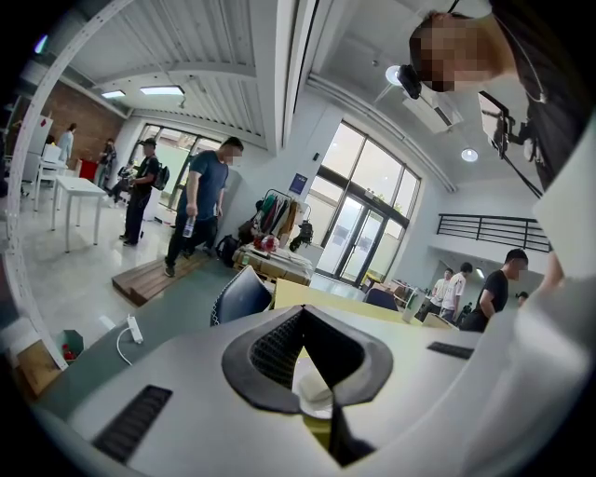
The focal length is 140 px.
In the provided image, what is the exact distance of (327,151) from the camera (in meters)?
3.228

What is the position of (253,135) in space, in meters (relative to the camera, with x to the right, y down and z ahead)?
(-1.091, -2.409, 2.824)

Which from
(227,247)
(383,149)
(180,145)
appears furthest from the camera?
(383,149)

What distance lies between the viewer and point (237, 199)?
300.1 cm

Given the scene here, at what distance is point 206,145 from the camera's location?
9.786 feet

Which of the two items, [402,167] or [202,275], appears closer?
[202,275]

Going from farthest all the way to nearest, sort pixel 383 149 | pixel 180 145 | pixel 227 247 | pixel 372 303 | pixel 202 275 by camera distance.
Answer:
pixel 383 149 > pixel 180 145 > pixel 227 247 > pixel 202 275 > pixel 372 303

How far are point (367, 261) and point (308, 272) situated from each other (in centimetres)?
245.1

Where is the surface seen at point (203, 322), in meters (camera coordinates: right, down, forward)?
(-0.829, 0.734, 0.965)

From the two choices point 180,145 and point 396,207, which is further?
point 396,207

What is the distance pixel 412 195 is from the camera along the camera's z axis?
4054 millimetres

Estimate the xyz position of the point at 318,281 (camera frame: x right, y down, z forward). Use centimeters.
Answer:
(46.4, 109.3, 337.0)

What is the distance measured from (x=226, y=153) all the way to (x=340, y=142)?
11.230 ft

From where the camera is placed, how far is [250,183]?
9.899 ft

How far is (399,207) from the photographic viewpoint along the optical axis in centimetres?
401.9

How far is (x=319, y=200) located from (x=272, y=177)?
4.456 feet

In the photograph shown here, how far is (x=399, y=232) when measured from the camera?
413.7 cm

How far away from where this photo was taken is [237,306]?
1.031 ft

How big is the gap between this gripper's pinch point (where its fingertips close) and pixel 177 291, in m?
1.716

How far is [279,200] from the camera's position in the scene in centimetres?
280.9

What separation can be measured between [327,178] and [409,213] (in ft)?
10.200

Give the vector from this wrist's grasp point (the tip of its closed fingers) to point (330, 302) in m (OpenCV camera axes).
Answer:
(0.142, 0.272, 0.553)

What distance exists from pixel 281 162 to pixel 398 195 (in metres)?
3.735

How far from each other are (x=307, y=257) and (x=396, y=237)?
10.368 feet

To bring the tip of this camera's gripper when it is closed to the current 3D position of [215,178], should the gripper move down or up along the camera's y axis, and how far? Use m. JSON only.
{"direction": "up", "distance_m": 0.705}

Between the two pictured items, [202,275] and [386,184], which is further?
[386,184]

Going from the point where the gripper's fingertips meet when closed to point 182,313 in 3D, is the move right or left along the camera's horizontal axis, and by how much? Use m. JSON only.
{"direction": "left", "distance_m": 1.034}
